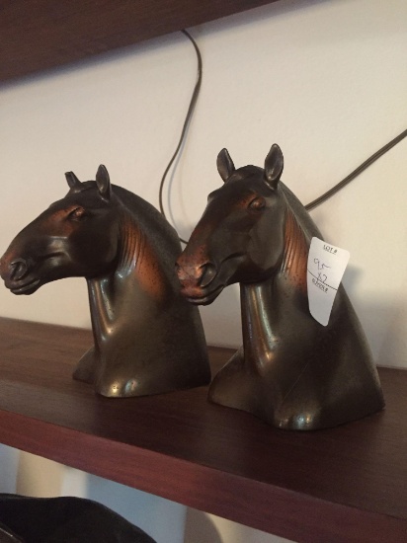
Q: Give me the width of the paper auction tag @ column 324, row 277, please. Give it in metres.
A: roughly 0.020 m
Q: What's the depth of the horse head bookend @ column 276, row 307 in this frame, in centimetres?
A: roughly 43.9 cm
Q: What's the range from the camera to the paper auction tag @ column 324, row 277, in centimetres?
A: roughly 43.1 cm
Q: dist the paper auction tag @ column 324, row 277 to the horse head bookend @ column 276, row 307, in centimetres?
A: roughly 3.3 cm
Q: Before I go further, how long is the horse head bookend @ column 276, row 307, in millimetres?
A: roughly 167 mm
